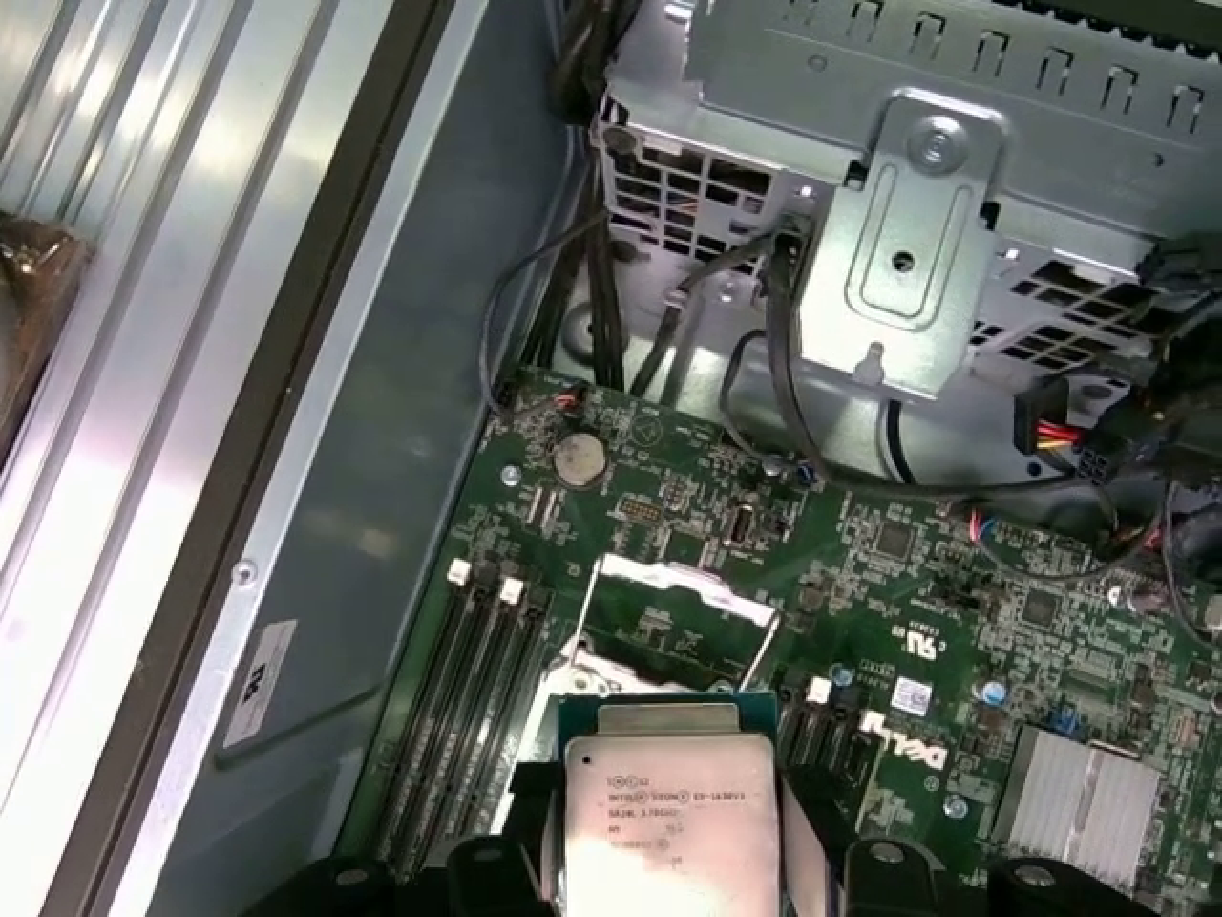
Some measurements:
Tell me how wide the metal drive bracket seen at (905, 247) is. Give it in centimetres. Reply in plain English.

In reality, the metal drive bracket seen at (905, 247) is 4.7 centimetres wide.

Give me the longest visible dimension of the metal drive bracket seen at (905, 247). Give it in centimetres. Reply in plain English.

Along its longest axis, the metal drive bracket seen at (905, 247) measures 8.5 centimetres.

Checking: how far is the metal drive bracket seen at (905, 247) from my camera right now? Give it in centimetres. Reply in plain English.

The metal drive bracket seen at (905, 247) is at a depth of 21.3 centimetres.

